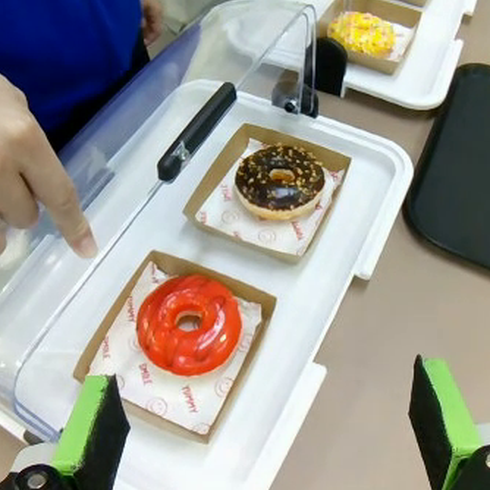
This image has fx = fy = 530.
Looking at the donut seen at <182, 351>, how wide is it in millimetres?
88
